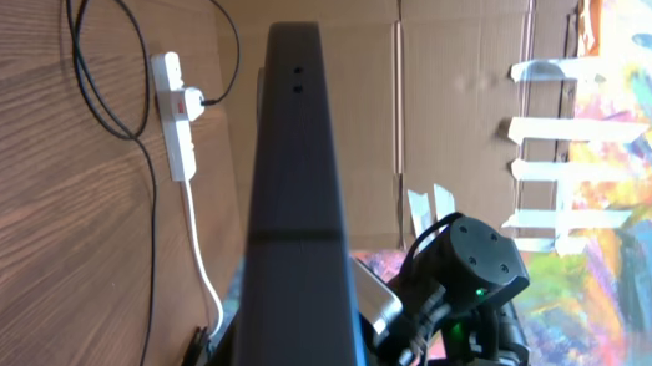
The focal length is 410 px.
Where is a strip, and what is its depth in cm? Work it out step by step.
Pixel: (527, 127)
Edges: (509, 130), (645, 130)
Span in the image = 645 - 509 = 136 px
Physical span ≈ 35.6 cm
Distance = focal length × physical span / span in the image = 410 × 35.6 / 136 = 107.3 cm
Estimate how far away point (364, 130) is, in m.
1.025
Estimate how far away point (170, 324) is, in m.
0.620
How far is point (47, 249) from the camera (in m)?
0.372
